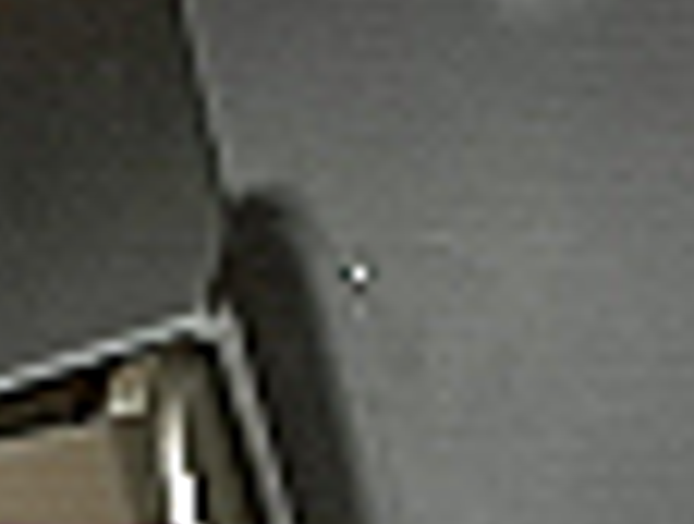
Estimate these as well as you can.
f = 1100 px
The spot at [91, 42] sits 53.5 cm from the camera.
In this image, the depth of the spot at [273, 262] is roughly 44.0 cm.
The spot at [225, 201] and the spot at [91, 42] are 13.8 cm apart.
The Euclidean distance from the spot at [66, 103] to the spot at [273, 262] measures 16.3 cm.
Ranking the spot at [444, 456] and the spot at [66, 103] by depth, the farther comes out as the spot at [66, 103].
Between the spot at [687, 347] and the spot at [225, 201], the lens is nearest to the spot at [687, 347].
Looking through the camera, the spot at [66, 469] is about 31.7 cm away.
